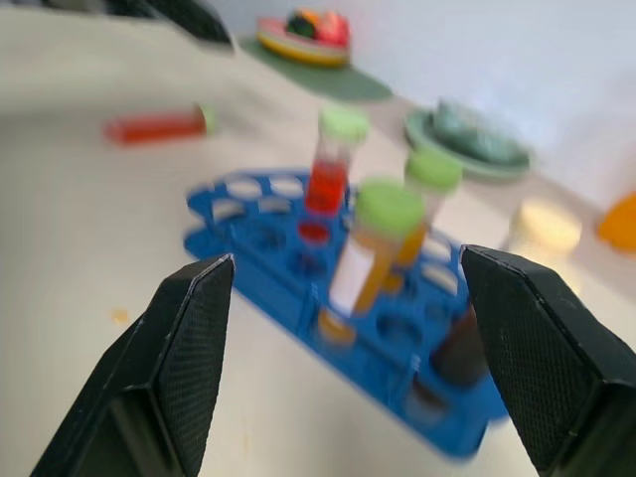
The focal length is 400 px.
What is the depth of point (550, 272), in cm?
7.6
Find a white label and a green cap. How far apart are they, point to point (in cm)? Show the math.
White label: at (356, 258), depth ≈ 20.3 cm
Green cap: at (388, 208), depth ≈ 18.4 cm
Gap in the image plane ≈ 2.8 cm
Depth gap = 20.3 - 18.4 = 1.9 cm
Straight-line distance = sqrt(gap in the image plane^2 + depth gap^2) = sqrt(2.8^2 + 1.9^2) = 3.4 cm
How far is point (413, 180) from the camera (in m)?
0.237
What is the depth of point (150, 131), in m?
0.403
